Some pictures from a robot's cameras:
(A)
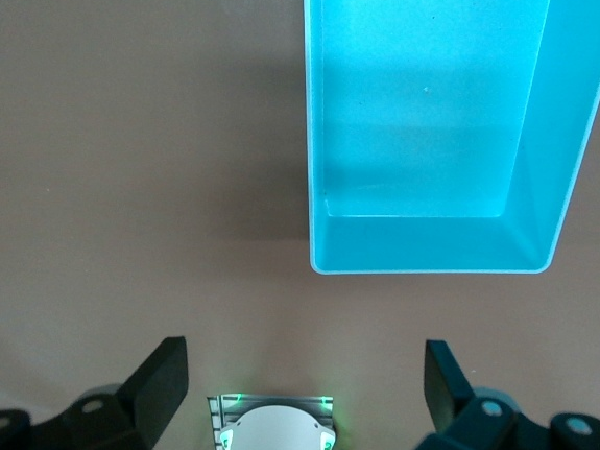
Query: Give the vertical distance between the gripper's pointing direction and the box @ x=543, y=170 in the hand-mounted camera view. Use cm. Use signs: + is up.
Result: +6.4
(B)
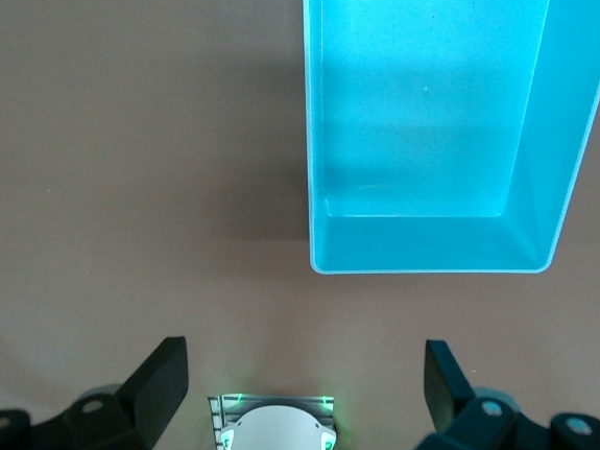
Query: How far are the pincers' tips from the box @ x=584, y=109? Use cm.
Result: 31.3
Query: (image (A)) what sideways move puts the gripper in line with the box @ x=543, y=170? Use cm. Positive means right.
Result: +21.8
